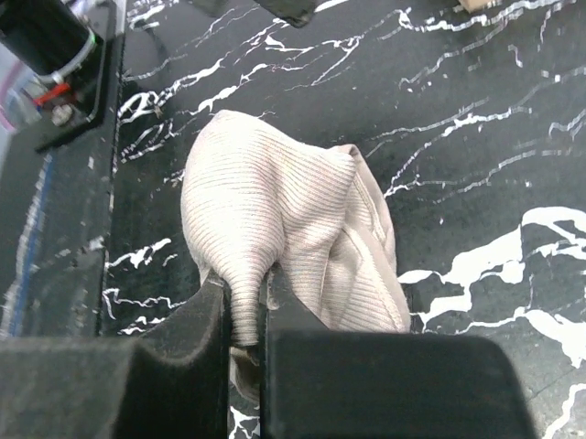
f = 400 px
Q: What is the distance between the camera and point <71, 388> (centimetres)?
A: Approximately 3.0 centimetres.
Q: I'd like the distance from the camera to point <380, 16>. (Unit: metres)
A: Approximately 0.228 metres.
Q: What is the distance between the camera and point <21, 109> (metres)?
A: Approximately 0.361 metres.
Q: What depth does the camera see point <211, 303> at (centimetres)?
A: Approximately 9.9 centimetres.
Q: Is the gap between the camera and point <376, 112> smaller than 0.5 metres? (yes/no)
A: Yes.
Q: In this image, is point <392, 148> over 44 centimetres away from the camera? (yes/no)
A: No.
